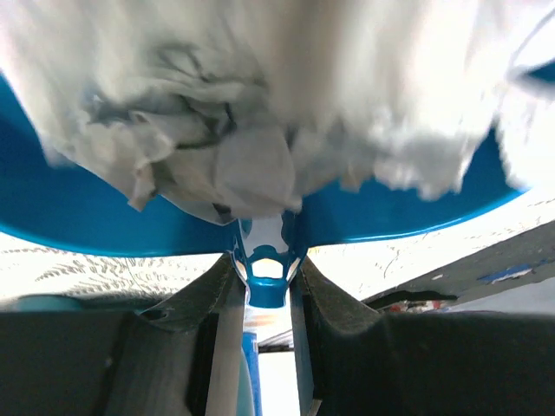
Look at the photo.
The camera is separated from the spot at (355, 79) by 2.4 inches.
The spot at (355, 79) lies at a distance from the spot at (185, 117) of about 1.3 inches.
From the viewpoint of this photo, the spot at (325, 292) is 3.5 inches away.
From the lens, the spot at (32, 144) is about 2.9 inches away.
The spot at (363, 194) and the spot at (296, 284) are 1.3 inches apart.
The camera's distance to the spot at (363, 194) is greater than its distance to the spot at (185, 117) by 0.8 inches.
